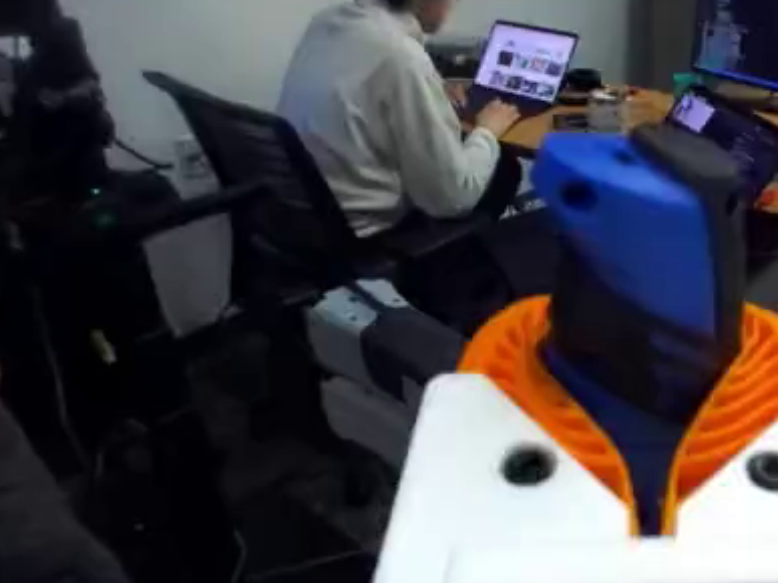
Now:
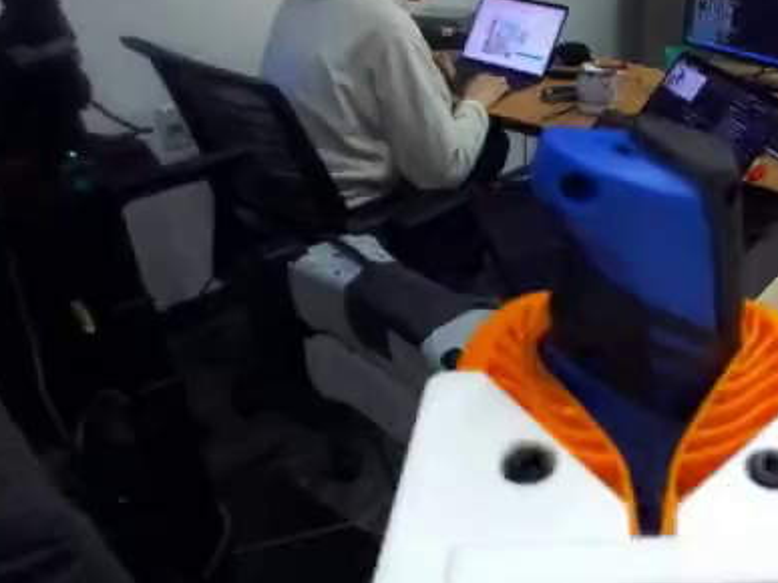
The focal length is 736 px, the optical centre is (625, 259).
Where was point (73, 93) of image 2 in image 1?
[97, 132]
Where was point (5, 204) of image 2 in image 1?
[30, 241]
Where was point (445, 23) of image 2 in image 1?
[458, 51]
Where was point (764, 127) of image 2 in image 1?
[772, 157]
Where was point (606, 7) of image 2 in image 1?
[616, 34]
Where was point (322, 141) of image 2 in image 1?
[334, 173]
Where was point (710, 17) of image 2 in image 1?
[718, 44]
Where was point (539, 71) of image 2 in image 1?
[550, 98]
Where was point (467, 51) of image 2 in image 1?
[478, 79]
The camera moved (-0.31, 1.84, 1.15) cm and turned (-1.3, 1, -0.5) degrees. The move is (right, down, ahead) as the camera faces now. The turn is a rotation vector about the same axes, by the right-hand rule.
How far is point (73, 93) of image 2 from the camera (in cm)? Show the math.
Match in image 1: (97, 132)
Lens distortion: small
Without the rotation = (97, 132) rotated by (1.3, -1, 0.5) degrees = (76, 108)
Shift in y = 108 - 93 = 15 px
Pixels from centre = 108 - 259 = -151 px
Depth = (focal length * move down - pixels from centre * move ahead) / shift = (736 * 1.84 - (-151) * 1.15) / 15 = (1354.24 - (-173.65)) / 15 = 1527.89 / 15 = 101.9 cm
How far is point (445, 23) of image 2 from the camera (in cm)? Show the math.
Match in image 1: (458, 51)
Lens distortion: small
Without the rotation = (458, 51) rotated by (1.3, -1, 0.5) degrees = (445, 30)
Shift in y = 30 - 23 = 7 px, too small to triangulate
Depth: about 243.4 cm
